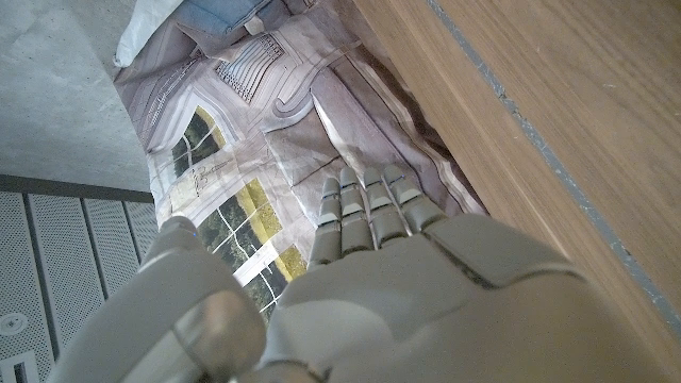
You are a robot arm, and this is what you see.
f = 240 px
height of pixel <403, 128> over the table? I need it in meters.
0.063 m.
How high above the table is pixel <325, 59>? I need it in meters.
0.144 m.
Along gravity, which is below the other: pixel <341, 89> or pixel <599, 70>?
Pixel <599, 70>.
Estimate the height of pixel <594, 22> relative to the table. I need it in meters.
0.000 m.
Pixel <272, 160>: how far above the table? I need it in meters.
0.381 m.
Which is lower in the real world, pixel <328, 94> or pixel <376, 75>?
Pixel <376, 75>.
